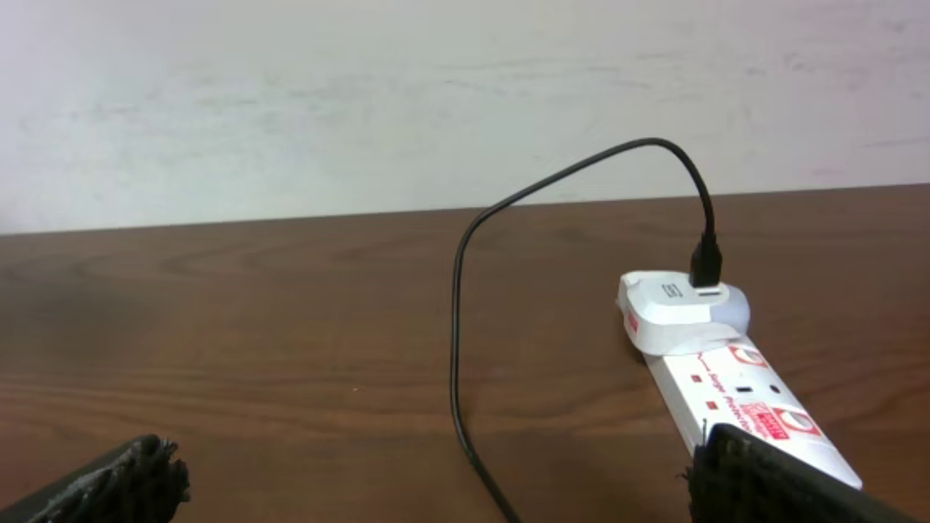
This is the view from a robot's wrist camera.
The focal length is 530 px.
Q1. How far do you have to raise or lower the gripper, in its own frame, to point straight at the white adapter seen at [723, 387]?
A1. Down by 10.5 centimetres.

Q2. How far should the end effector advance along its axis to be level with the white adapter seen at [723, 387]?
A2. 17.9 centimetres.

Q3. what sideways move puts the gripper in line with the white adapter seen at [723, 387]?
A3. Right by 17.0 centimetres.

